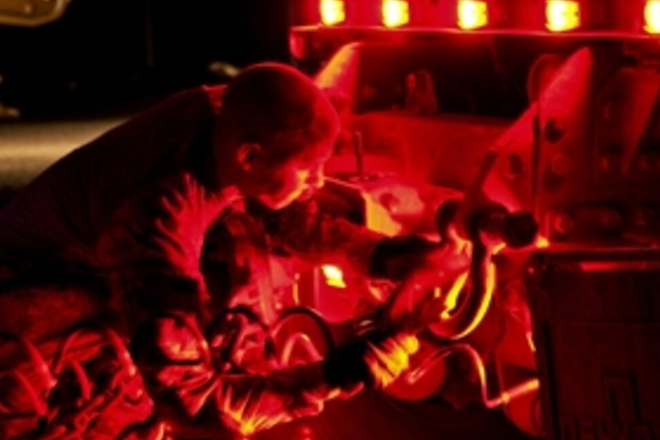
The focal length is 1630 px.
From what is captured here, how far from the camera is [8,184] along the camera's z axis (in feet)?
33.7

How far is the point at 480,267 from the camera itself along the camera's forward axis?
4146 millimetres

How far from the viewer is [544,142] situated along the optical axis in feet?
13.4

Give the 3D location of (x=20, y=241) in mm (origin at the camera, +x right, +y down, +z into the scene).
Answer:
(-848, 59, 4459)

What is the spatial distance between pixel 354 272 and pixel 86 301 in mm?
744

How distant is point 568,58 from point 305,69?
157cm

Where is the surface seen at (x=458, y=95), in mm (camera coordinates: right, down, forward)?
(421, -409, 5351)

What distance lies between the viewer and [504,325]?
4.48 meters

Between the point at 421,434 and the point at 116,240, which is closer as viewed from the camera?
the point at 116,240

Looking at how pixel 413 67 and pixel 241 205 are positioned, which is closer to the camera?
pixel 241 205

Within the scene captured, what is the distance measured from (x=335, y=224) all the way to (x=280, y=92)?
0.69 metres

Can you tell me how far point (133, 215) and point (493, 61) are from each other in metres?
1.73

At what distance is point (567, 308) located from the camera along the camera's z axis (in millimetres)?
3908

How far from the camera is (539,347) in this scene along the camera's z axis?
3961mm

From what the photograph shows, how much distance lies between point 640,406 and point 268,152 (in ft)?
3.53

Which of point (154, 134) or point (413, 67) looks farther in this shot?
point (413, 67)

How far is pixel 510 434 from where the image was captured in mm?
5176

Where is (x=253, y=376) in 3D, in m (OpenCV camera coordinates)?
(-0.18, 0.38, 3.94)

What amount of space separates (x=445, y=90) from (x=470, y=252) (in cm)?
123

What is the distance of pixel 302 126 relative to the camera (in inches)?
156

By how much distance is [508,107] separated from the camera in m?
5.22
